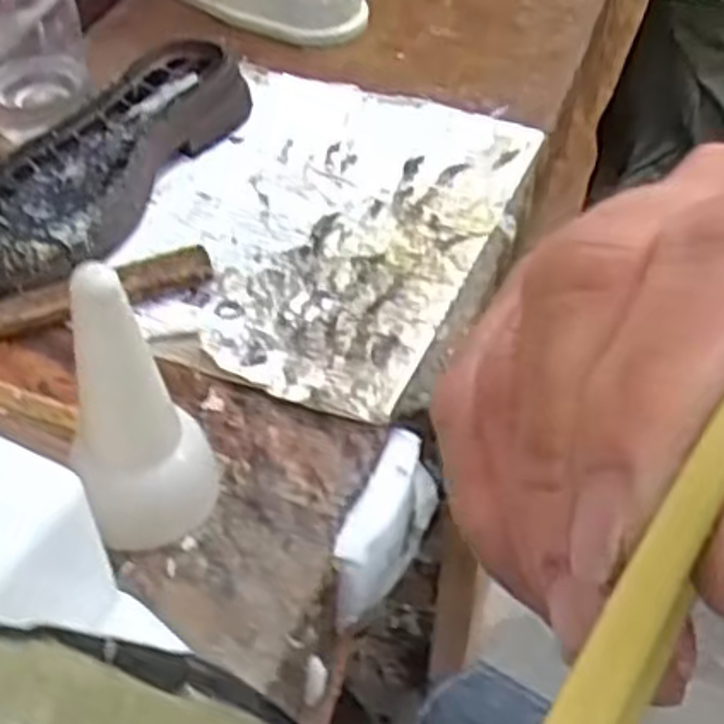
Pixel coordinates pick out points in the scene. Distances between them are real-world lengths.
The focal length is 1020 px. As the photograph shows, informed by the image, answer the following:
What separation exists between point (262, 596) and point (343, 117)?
14.71 inches

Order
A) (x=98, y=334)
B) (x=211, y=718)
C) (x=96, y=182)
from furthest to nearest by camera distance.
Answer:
1. (x=96, y=182)
2. (x=98, y=334)
3. (x=211, y=718)

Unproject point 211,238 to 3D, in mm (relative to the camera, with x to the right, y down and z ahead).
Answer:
(-92, -75, 615)

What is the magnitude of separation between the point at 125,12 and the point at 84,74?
17.6 cm

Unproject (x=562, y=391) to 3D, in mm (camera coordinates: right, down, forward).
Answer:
(24, 3, 126)

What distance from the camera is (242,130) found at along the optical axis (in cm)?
69.9

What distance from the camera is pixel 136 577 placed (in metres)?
0.454

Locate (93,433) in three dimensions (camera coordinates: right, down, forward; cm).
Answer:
(-11.6, 3.1, 43.8)

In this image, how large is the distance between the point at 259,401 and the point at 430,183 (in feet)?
0.694

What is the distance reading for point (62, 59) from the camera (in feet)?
2.233

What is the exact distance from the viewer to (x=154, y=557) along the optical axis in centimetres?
46.4

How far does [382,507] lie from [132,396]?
139 mm

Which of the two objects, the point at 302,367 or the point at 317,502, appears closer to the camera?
the point at 317,502

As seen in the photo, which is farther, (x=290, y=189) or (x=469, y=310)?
(x=290, y=189)

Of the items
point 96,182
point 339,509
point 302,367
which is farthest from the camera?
point 96,182

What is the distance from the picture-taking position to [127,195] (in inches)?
23.99

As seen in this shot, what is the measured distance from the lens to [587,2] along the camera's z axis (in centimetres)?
83.2

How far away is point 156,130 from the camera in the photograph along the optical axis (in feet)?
2.161

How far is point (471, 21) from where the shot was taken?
0.796 meters

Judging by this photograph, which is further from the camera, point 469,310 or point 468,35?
point 468,35

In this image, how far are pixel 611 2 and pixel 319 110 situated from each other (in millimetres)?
306

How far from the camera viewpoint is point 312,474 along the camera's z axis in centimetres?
49.8

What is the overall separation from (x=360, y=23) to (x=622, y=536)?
741mm
